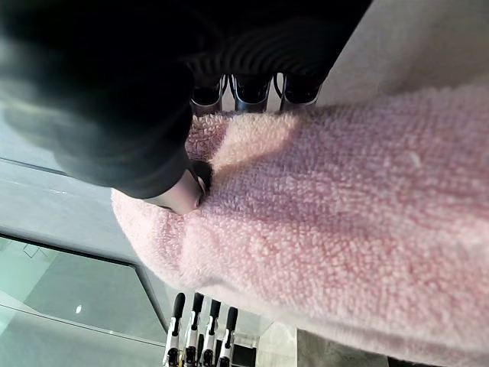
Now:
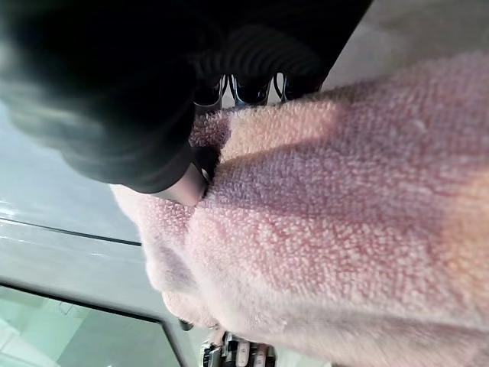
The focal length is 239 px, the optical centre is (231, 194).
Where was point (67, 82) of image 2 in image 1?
on the gripper
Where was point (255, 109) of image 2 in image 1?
moved
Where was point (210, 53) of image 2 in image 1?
on the gripper
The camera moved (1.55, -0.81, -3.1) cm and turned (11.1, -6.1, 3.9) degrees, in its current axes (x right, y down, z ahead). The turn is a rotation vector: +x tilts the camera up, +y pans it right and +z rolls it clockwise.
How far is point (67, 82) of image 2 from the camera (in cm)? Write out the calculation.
In image 1: it moves with the camera, so can't triangulate
Estimated depth ≈ 4.5 cm
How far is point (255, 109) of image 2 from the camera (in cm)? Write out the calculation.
In image 1: it moved, so can't triangulate
Estimated depth ≈ 9.5 cm
